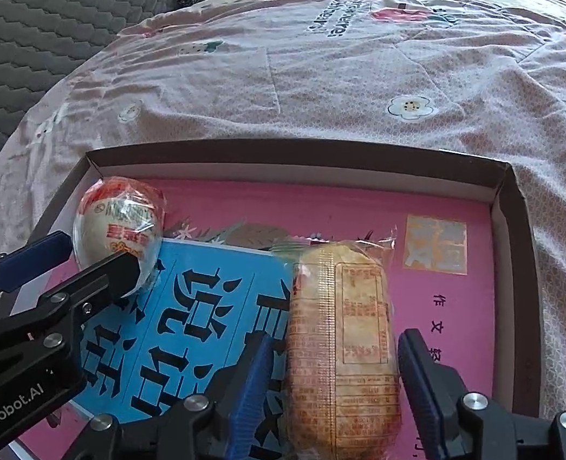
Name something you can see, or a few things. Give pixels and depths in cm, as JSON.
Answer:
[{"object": "pink book", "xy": [450, 308], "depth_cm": 13.2}, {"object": "bed", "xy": [396, 91], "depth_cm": 22.9}, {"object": "long snack", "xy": [342, 351], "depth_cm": 10.9}]

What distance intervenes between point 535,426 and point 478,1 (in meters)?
0.62

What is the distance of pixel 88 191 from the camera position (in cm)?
17.3

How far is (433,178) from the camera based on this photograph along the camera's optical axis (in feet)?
0.53

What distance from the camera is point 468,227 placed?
0.501 feet

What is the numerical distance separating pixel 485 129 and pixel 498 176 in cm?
6.2

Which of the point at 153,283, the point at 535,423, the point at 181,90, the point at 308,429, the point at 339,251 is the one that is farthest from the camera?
the point at 181,90

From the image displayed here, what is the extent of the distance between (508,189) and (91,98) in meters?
0.51

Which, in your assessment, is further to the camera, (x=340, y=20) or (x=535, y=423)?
(x=340, y=20)

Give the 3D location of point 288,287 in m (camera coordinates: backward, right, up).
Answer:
(-0.160, 0.003, -0.028)

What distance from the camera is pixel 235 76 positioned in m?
0.30

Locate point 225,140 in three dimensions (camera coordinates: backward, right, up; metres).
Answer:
(-0.199, -0.037, 0.055)

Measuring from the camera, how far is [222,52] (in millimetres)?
353

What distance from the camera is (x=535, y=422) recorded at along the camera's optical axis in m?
0.06

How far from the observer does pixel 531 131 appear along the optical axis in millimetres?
177

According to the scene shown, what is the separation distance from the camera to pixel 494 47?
10.11 inches

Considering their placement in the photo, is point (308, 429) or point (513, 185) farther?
point (513, 185)

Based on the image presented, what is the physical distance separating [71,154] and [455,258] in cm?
37.8
